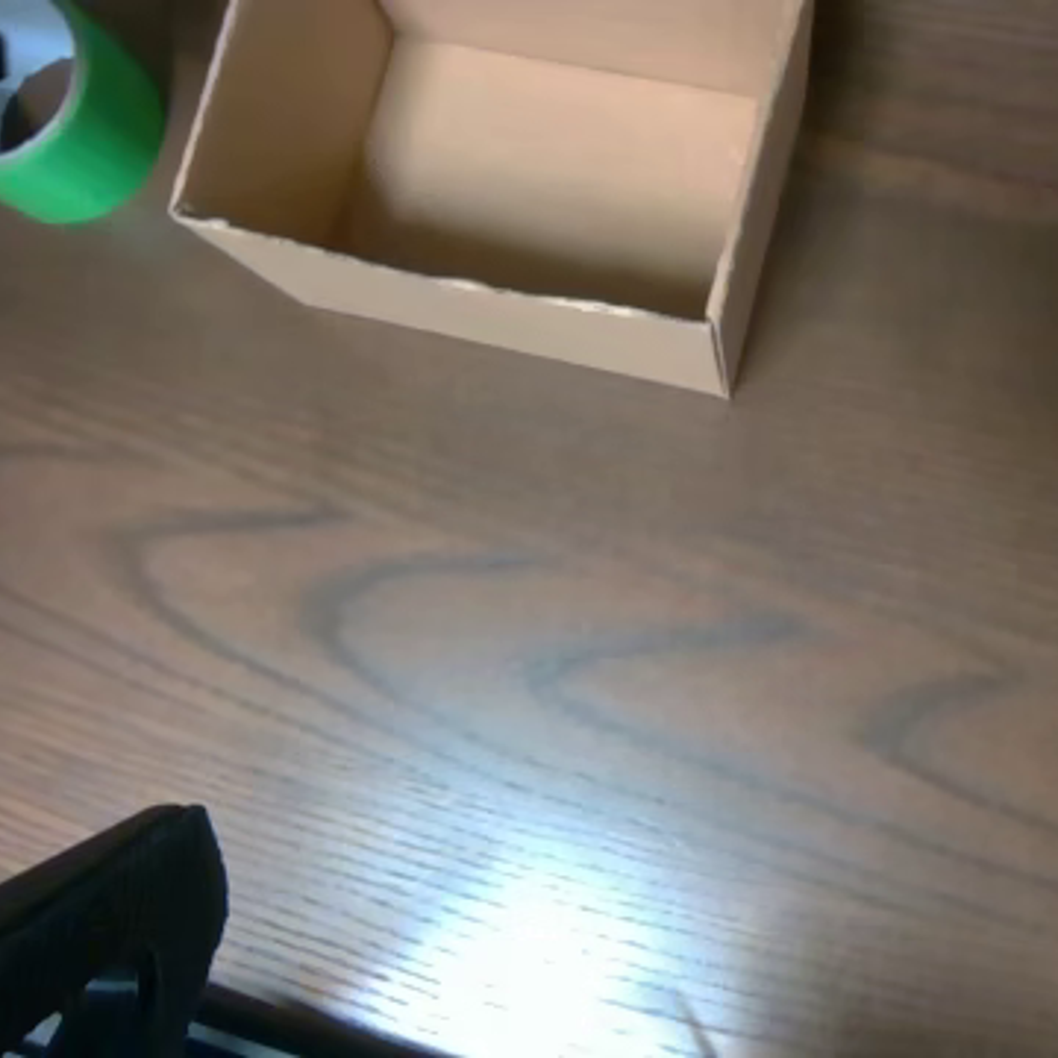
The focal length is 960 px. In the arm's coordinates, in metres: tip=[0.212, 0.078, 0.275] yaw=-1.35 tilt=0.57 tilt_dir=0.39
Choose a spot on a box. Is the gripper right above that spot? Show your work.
Box: at (489, 166)
Going straight down, the gripper lands at: (746, 708)
Error right in the picture ~ -0.111 m
Error up in the picture ~ 0.232 m
Picture right, in the arm's axes = (cos(yaw), sin(yaw)) = (cos(-1.35), sin(-1.35)) = (0.219, -0.976)
Picture up, in the arm's axes = (-sin(yaw), cos(yaw)) = (0.976, 0.219)
Move = error right * picture right + error up * picture up = -0.111 * (0.219, -0.976) + 0.232 * (0.976, 0.219) = (0.202, 0.159) m
New position = tip + move = (0.212, 0.078) + (0.202, 0.159) = (0.414, 0.237) m
Distance to move = sqrt(0.202**2 + 0.159**2) = 0.257 m
Lined up (within 0.02 m)? 0.257 >= 0.02, so no
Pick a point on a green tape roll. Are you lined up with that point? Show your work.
Green tape roll: at (77, 166)
Going straight down, the gripper lands at: (746, 708)
Error right in the picture ~ -0.282 m
Error up in the picture ~ 0.225 m
Picture right, in the arm's axes = (cos(yaw), sin(yaw)) = (cos(-1.35), sin(-1.35)) = (0.219, -0.976)
Picture up, in the arm's axes = (-sin(yaw), cos(yaw)) = (0.976, 0.219)
Move = error right * picture right + error up * picture up = -0.282 * (0.219, -0.976) + 0.225 * (0.976, 0.219) = (0.158, 0.325) m
New position = tip + move = (0.212, 0.078) + (0.158, 0.325) = (0.370, 0.403) m
Distance to move = sqrt(0.158**2 + 0.325**2) = 0.361 m
Lined up (within 0.02 m)? 0.361 >= 0.02, so no
